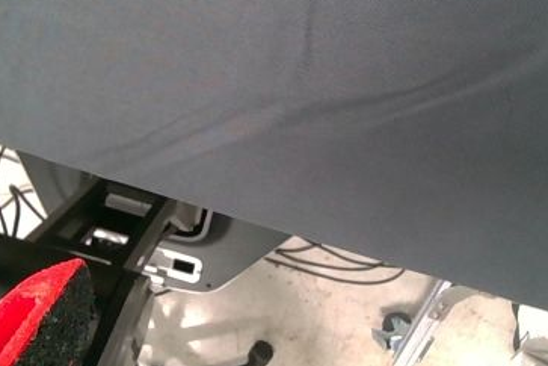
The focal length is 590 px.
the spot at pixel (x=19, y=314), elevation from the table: 14.4 cm
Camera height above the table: 19.8 cm
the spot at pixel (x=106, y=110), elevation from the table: 0.0 cm
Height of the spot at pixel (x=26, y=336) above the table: 14.9 cm
